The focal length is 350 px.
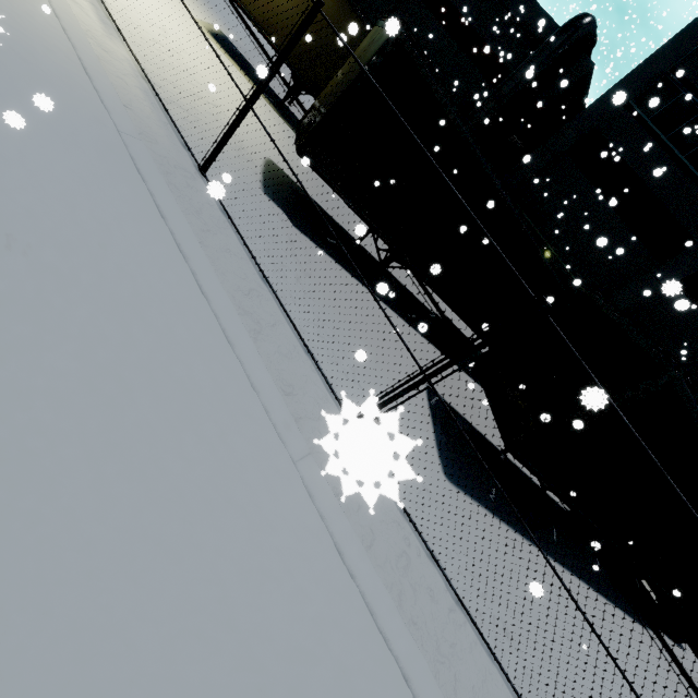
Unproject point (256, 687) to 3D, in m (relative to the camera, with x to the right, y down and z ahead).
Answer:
(-0.64, 2.36, 2.43)

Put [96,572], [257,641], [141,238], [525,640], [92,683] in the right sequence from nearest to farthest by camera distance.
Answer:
[92,683], [96,572], [257,641], [141,238], [525,640]

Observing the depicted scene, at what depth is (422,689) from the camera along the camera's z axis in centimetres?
339

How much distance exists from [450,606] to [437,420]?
405cm

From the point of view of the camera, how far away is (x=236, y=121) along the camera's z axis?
567 centimetres

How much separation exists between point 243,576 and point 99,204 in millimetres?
3998

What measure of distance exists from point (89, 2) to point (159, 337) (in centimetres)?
775

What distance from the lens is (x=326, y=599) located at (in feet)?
10.5

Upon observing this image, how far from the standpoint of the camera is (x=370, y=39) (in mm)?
7352

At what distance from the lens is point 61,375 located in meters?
2.60

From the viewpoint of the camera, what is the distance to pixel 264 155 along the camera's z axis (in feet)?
31.0

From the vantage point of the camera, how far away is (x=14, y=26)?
4355mm

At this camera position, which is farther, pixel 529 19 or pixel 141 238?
pixel 529 19

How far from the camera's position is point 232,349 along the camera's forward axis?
4.07 m

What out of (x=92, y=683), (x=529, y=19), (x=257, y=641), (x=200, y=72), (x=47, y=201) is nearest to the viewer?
(x=92, y=683)

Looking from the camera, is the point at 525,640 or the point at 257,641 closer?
the point at 257,641

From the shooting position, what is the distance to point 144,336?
3.31 meters

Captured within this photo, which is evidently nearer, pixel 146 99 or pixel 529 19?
pixel 146 99

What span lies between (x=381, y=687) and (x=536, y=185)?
2093 centimetres

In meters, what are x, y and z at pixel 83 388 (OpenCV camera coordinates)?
(-2.03, 0.30, 2.66)

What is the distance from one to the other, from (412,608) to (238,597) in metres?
2.49

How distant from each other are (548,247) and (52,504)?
20841 mm

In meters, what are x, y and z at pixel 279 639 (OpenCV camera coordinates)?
(-0.54, 2.26, 2.71)
